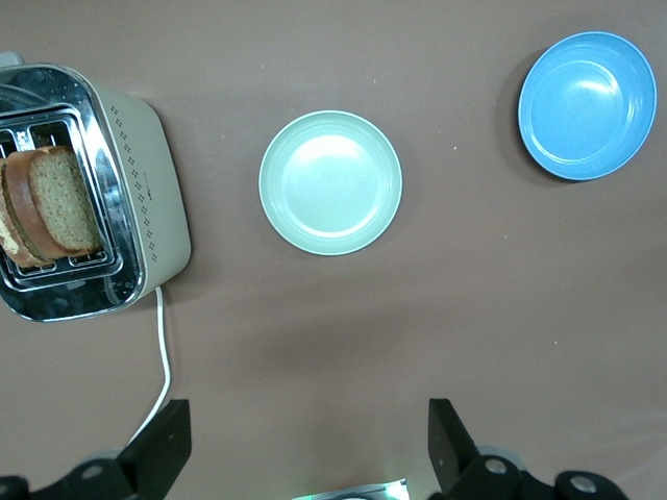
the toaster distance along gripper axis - 231 mm.
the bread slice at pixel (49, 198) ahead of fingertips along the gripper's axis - 215 mm.
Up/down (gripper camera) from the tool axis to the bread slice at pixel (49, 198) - Up.
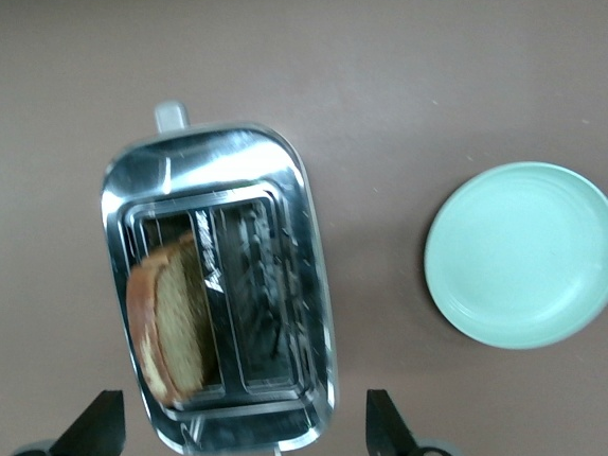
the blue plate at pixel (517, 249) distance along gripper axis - 285 mm.
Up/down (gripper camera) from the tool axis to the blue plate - Up.
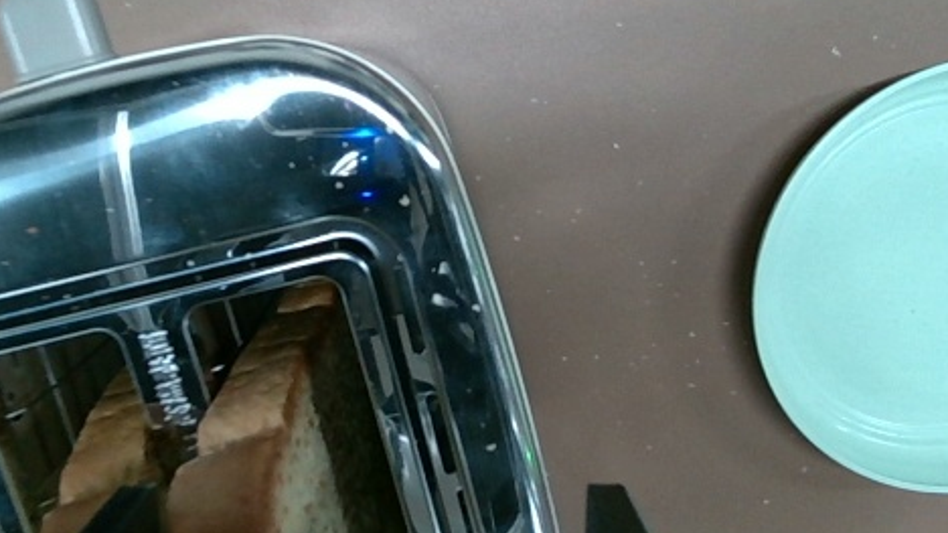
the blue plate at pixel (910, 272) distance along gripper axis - 196 mm.
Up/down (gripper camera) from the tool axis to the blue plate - Up.
